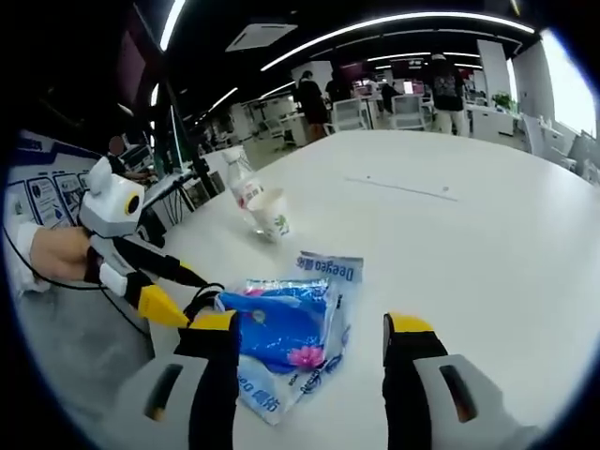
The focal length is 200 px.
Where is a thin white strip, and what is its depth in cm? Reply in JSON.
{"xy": [234, 89], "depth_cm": 412.5}
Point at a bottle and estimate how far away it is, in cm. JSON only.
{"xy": [245, 183], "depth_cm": 33.9}
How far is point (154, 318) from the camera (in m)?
0.113
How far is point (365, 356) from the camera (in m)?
0.164
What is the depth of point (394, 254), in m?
0.263
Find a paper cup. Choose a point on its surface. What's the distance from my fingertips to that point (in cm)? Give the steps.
Where the fingertips would meet: at (326, 309), depth ~ 12.8 cm
Paper cup: at (267, 206), depth ~ 30.9 cm
Forward = object depth - fingertip depth = 30.9 - 12.8 = 18.1 cm
Right of the fingertips ~ -7.8 cm
Down from the fingertips ~ -9.1 cm
Total distance = sqrt(forward**2 + right**2 + down**2) = sqrt(18.1**2 + (-7.8)**2 + (-9.1)**2) = 21.7 cm
